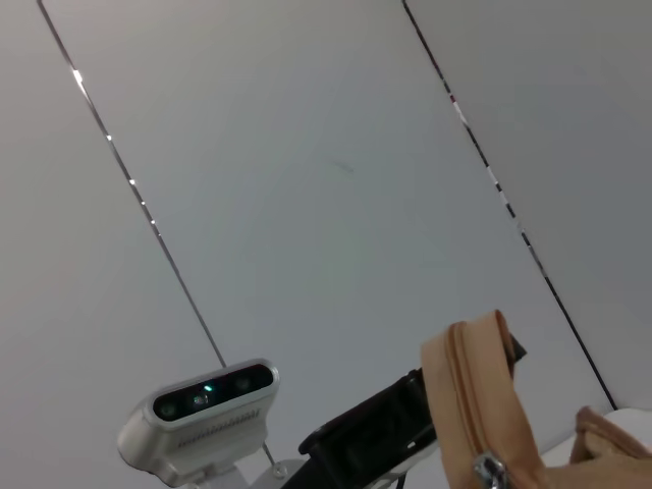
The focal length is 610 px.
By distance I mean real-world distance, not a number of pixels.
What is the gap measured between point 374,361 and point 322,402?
8.0 cm

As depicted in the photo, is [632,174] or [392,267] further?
[392,267]

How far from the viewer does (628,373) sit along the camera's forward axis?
0.751m

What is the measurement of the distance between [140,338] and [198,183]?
0.190 m

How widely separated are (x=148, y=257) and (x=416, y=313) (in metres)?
0.328

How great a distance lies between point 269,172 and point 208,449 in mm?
446

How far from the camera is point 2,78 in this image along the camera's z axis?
27.43 inches

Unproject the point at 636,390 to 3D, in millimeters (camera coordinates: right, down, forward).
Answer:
(367, 175, 754)

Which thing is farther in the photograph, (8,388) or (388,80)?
(388,80)

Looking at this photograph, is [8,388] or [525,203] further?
[525,203]

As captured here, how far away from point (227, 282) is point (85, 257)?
159 mm

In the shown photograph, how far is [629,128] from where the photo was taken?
1.885 feet

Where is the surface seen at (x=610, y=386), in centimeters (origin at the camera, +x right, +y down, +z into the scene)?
(35.3, 17.9, 79.2)

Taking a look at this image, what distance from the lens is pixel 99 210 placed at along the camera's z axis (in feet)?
2.309

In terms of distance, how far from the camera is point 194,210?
0.726 metres

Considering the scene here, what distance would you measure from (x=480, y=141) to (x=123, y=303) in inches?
18.79

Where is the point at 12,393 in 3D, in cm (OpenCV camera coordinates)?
(-34.4, 15.9, 66.9)

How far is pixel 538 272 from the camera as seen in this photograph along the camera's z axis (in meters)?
0.800

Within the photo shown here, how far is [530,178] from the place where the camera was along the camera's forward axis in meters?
0.742

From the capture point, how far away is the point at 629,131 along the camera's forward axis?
576 millimetres

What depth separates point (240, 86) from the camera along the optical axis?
754 millimetres
